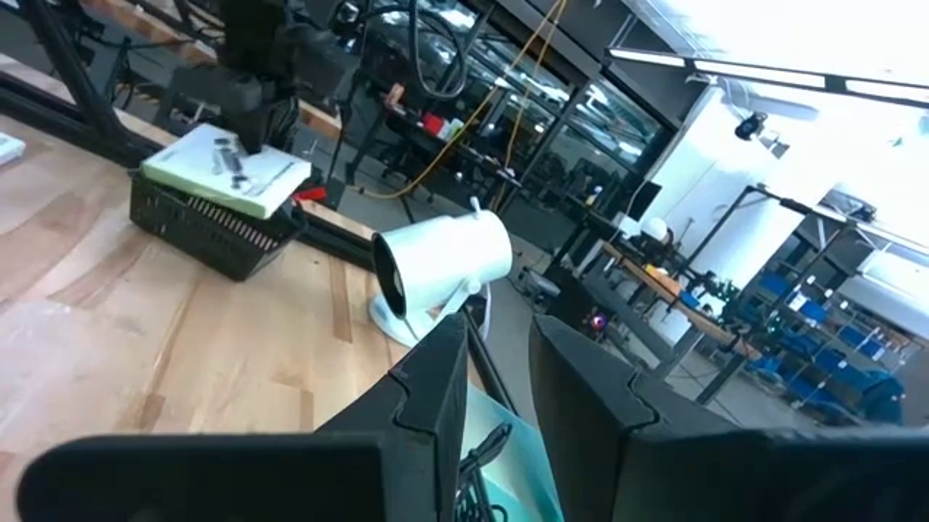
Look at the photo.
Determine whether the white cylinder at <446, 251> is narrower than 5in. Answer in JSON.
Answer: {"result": true}
